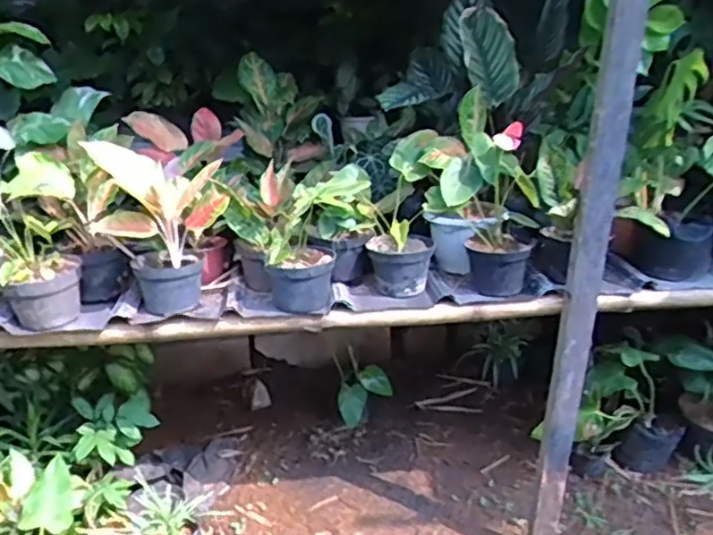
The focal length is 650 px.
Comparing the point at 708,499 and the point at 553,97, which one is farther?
the point at 708,499

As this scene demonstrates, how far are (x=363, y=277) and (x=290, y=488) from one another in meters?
0.971

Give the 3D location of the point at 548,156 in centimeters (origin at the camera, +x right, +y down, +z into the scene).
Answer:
(52.5, -30.4, 177.6)

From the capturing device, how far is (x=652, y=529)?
6.861 ft

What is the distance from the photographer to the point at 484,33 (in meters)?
1.708

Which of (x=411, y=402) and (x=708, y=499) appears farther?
(x=411, y=402)

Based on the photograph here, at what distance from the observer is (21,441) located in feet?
6.365

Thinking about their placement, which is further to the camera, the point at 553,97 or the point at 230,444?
the point at 230,444

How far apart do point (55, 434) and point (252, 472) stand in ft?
2.371

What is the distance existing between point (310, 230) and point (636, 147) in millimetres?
903

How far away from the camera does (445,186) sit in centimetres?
161.3

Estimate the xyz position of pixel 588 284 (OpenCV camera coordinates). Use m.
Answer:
(0.570, 0.043, 1.600)

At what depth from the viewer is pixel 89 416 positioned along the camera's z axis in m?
1.969

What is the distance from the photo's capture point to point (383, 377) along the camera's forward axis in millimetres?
2551

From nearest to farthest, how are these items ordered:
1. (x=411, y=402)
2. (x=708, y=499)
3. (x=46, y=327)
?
(x=46, y=327), (x=708, y=499), (x=411, y=402)

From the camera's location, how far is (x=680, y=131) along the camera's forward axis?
5.916ft

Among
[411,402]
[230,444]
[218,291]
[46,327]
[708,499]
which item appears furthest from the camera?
[411,402]

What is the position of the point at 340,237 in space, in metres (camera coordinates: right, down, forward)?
(-0.043, -0.079, 1.724)

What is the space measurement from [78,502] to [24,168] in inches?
36.81

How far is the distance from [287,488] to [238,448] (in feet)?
0.920

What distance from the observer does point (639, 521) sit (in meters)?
2.133

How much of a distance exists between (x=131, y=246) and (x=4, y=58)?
0.655 meters

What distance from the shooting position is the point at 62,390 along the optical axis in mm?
2191
